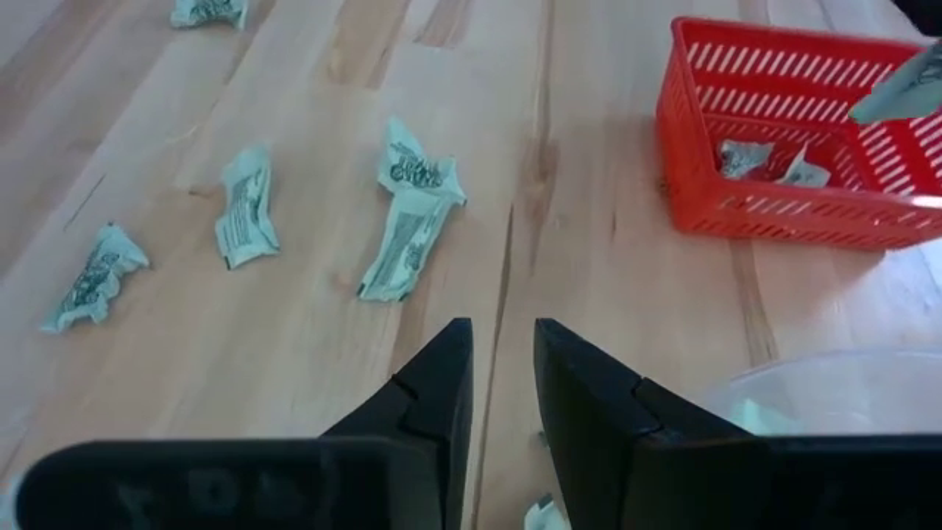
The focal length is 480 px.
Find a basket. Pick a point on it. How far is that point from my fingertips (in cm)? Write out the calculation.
Where the fingertips would meet: pixel (514, 344), depth ≈ 10.9 cm
Basket: pixel (779, 206), depth ≈ 21.9 cm
Ahead = object depth - fingertip depth = 21.9 - 10.9 = 11.0 cm
Right of the fingertips ≈ 13.2 cm
Down from the fingertips ≈ -4.4 cm
Straight-line distance = √(ahead² + right² + down²) = √(11.0² + 13.2² + (-4.4)²) = 17.7 cm
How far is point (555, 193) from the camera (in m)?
0.26
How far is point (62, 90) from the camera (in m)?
0.27
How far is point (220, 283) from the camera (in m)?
0.22
